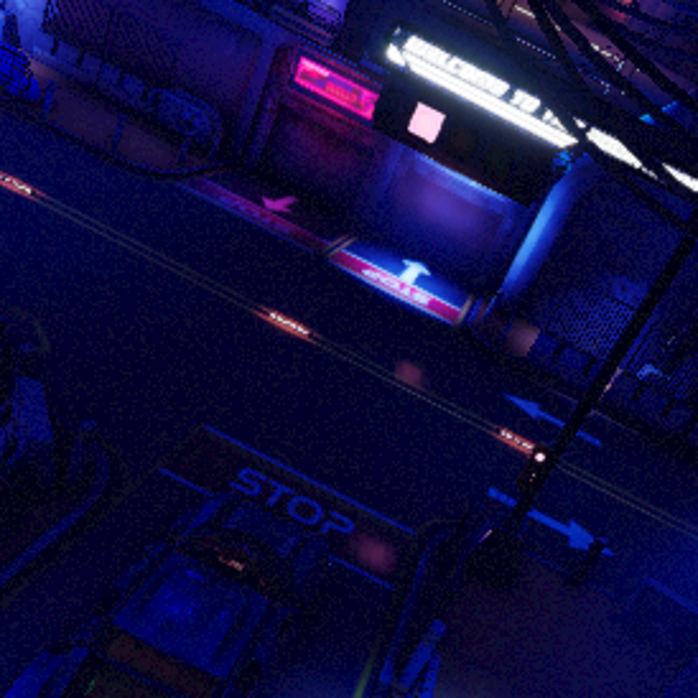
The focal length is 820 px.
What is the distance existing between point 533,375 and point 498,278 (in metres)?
6.64

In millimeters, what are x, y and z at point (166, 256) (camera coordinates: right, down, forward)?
(-4384, -2132, 20712)

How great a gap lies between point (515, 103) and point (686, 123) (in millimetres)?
15783

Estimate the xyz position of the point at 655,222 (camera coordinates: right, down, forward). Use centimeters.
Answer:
(985, -387, 2612)

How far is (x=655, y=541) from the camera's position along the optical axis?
17535mm

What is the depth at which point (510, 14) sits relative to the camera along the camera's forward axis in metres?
31.9

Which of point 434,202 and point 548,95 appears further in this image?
point 434,202

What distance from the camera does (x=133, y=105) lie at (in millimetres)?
30955

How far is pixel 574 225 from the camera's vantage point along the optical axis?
87.9 ft

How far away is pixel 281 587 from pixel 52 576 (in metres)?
3.02

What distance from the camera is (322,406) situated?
666 inches

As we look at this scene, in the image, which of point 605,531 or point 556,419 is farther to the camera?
point 556,419

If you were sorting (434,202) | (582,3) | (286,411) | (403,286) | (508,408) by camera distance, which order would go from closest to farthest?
(582,3) < (286,411) < (508,408) < (403,286) < (434,202)

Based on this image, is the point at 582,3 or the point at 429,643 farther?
the point at 429,643

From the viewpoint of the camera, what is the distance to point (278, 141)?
31.2 meters

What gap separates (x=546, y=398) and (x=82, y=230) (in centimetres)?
1279

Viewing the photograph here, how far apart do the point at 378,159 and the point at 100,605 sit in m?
24.0

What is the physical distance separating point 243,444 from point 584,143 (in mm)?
7996

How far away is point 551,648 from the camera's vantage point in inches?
483

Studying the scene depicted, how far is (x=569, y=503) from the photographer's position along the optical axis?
17503 millimetres

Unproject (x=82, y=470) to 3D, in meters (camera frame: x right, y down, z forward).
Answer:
(-3.60, 1.71, 11.24)

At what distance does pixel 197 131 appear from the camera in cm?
2953

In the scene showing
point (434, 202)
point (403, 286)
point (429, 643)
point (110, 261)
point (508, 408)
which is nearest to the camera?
point (429, 643)
